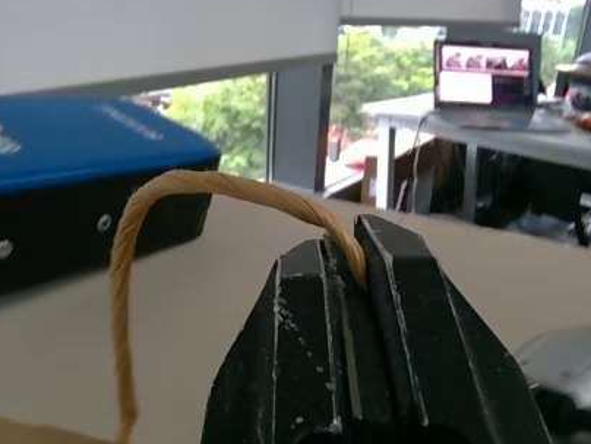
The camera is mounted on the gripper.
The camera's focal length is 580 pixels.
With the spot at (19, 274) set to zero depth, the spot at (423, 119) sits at 40.3in.
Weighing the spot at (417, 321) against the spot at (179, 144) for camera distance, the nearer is the spot at (417, 321).
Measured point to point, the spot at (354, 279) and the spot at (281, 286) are 0.5in apart.
